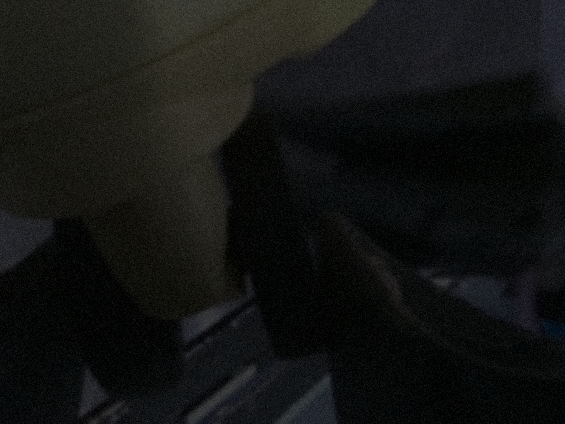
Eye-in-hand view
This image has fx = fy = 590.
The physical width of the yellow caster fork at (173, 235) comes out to 0.023 m.
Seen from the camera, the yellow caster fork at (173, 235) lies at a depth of 0.106 m.
